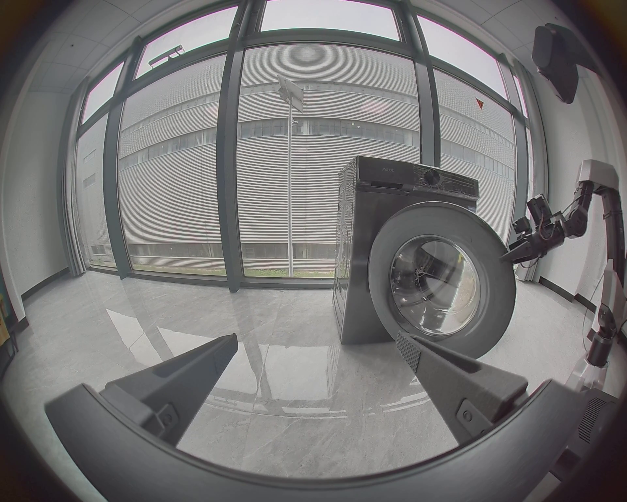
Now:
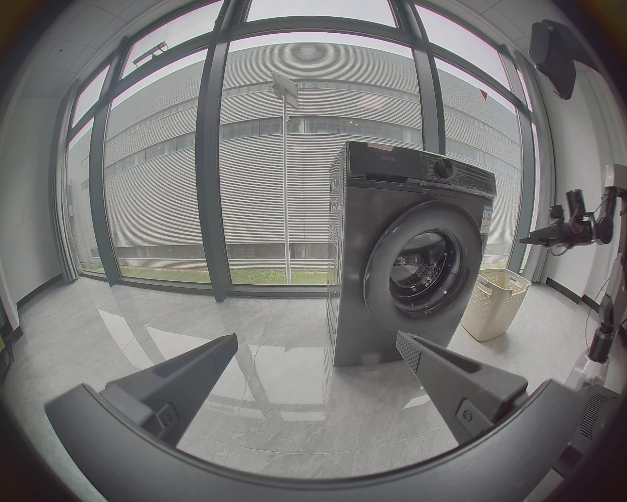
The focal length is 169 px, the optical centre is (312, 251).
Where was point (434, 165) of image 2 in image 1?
[424, 174]
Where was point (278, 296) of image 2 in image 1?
[288, 287]
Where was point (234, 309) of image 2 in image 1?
[247, 298]
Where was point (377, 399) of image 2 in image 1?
[379, 371]
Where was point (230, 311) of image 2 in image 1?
[244, 300]
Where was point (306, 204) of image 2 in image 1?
[315, 204]
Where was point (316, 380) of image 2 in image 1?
[327, 356]
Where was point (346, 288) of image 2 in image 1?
[354, 271]
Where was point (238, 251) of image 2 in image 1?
[252, 246]
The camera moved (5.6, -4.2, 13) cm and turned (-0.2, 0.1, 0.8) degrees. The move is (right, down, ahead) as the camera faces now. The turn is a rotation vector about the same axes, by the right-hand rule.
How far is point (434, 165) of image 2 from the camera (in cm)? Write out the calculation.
Match in image 1: (424, 174)
Lens distortion: too large to triangulate
Depth by eye: about 39.1 cm
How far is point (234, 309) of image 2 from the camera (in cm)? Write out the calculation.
Match in image 1: (247, 298)
Lens distortion: too large to triangulate
Depth by eye: about 104.8 cm
